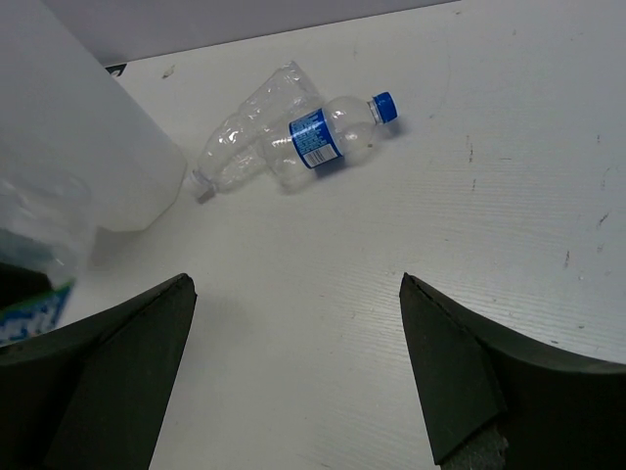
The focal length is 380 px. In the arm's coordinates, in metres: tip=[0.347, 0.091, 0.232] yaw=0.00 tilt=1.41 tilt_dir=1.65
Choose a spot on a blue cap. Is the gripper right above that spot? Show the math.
Blue cap: pixel (383, 100)
Spot straight below the gripper: (411, 374)
Error right in the picture ≈ 0.013 m (measured in the arm's xy plane; from this camera angle, the point appears left of the landing spot)
Error up in the picture ≈ 0.266 m
Picture right, in the arm's axes = (cos(yaw), sin(yaw)) = (cos(0.00), sin(0.00)) = (1.000, 0.000)
Picture up, in the arm's axes = (-sin(yaw), cos(yaw)) = (0.000, 1.000)
Move = error right × picture right + error up × picture up = 0.013 × (1.000, 0.000) + 0.266 × (0.000, 1.000) = (0.013, 0.266) m
New position = tip + move = (0.347, 0.091) + (0.013, 0.266) = (0.360, 0.357) m
Length of the move = √(0.013² + 0.266²) = 0.266 m
Lined up (within 0.02 m)? 0.266 ≥ 0.02, so no
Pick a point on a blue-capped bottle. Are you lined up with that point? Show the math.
Blue-capped bottle: pixel (335, 131)
Spot straight below the gripper: (411, 374)
Error right in the picture ≈ -0.042 m
Error up in the picture ≈ 0.243 m
Picture right, in the arm's axes = (cos(yaw), sin(yaw)) = (cos(0.00), sin(0.00)) = (1.000, 0.000)
Picture up, in the arm's axes = (-sin(yaw), cos(yaw)) = (0.000, 1.000)
Move = error right × picture right + error up × picture up = -0.042 × (1.000, 0.000) + 0.243 × (0.000, 1.000) = (-0.042, 0.243) m
New position = tip + move = (0.347, 0.091) + (-0.042, 0.243) = (0.305, 0.334) m
Length of the move = √((-0.042)² + 0.243²) = 0.247 m
Lined up (within 0.02 m)? 0.247 ≥ 0.02, so no
